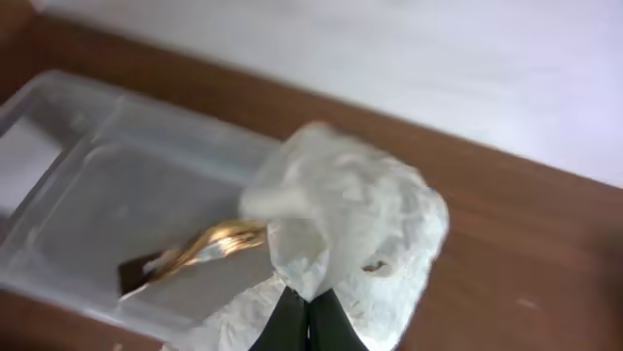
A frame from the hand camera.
How much distance separates the camera from the surface at <240, 71>? Answer: 0.492m
The surface at <240, 71> to the shiny gold-brown wrapper @ <210, 243>, how far? Answer: 0.277m
please estimate depth for the shiny gold-brown wrapper @ <210, 243> Answer: 0.347m
Please report the distance between the lens and the surface at <597, 133>. Answer: 0.398m
Depth of the surface at <441, 315> from the viewer? Answer: 0.362m
Determine whether the surface at <483, 322> is located at a distance greater than 0.3m from the camera. Answer: yes
Is it more than 0.7m from the camera to the surface at <84, 100>? Answer: no
Can you tell if the surface at <459, 38> is closer to the camera than the surface at <147, 28>? Answer: yes
